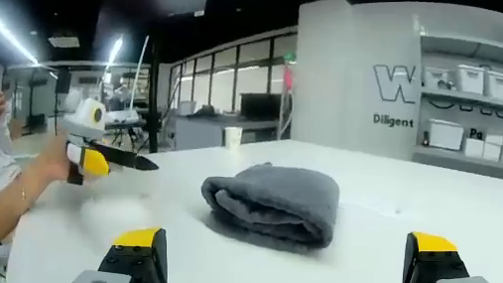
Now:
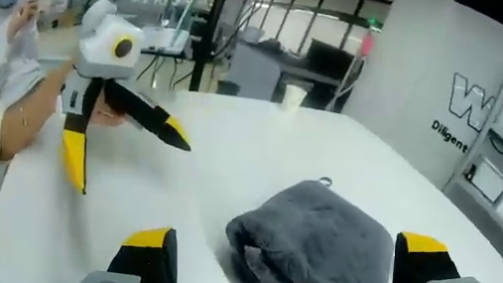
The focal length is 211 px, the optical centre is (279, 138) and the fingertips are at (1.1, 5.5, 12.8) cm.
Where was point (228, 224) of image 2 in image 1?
[202, 186]
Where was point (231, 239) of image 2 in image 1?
[206, 197]
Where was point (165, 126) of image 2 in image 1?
[138, 158]
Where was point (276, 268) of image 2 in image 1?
[238, 196]
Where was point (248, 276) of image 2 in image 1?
[225, 218]
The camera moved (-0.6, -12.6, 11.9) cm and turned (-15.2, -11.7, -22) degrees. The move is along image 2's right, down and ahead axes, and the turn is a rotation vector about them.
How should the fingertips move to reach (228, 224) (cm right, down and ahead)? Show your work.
Match in image 1: (202, 186)
Lens distortion: small
Without the rotation = (202, 186) rotated by (15.2, 11.7, 22) degrees = (247, 107)
Parallax in y = 107 − 224 = -117 px
Pixels from centre = 107 − 138 = -31 px
Depth = (focal length × move down − pixels from centre × move ahead) / parallax = (211 × (-12.6) − (-31) × 11.9) / (-117) = (-2658.6 − (-368.9)) / (-117) = -2289.7 / (-117) = 19.6 cm
Right of the camera ≈ -5.2 cm
Down from the camera ≈ 8.7 cm
Offset = (right, down, depth) − fingertips = (-5.2, 8.7, 19.6) − (1.1, 5.5, 12.8) = (-6.3, 3.2, 6.8) cm
If I closed now, would that point be between the fingertips? no
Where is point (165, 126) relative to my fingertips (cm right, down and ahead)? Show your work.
Match in image 1: (138, 158)
Lens distortion: too large to triangulate
Depth by eye ≈ 22.9 cm
Right of the camera ≈ -13.9 cm
Down from the camera ≈ -1.5 cm
Offset = (right, down, depth) − fingertips = (-13.9, -1.5, 22.9) − (1.1, 5.5, 12.8) = (-15.0, -7.0, 10.1) cm
If I closed now, would that point be between the fingertips? no
